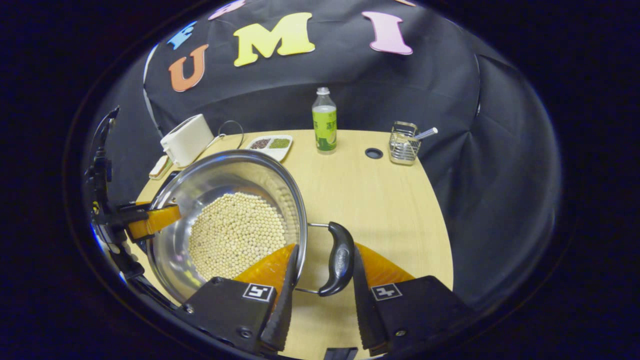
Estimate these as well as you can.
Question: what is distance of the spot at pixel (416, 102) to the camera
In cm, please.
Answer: 51.2

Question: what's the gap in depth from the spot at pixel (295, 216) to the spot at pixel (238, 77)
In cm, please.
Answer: 31.6

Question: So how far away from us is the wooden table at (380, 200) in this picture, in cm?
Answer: 34.3

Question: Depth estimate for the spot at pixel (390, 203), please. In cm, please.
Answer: 33.4

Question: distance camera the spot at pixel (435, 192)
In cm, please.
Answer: 81.6

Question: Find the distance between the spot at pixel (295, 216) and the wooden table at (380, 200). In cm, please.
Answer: 24.0

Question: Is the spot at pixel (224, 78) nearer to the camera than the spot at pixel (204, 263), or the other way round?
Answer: spot at pixel (204, 263)

